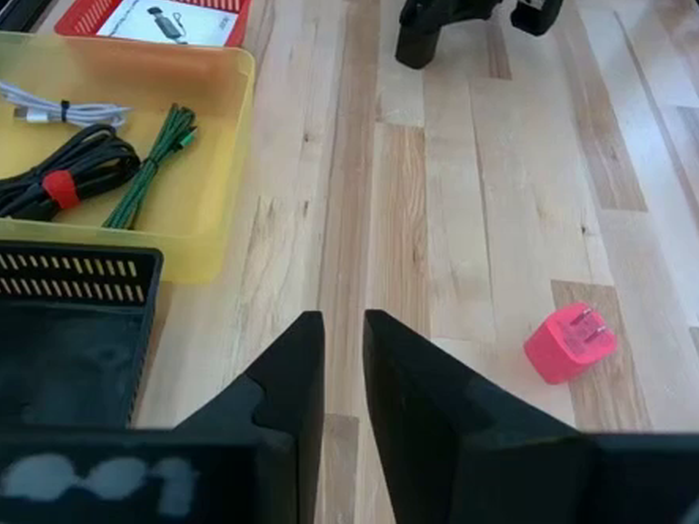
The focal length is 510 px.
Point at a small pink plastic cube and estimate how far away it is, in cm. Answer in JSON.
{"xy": [573, 340], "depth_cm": 29.8}
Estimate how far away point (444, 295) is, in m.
0.358
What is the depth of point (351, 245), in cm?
38.0
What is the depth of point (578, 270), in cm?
37.1
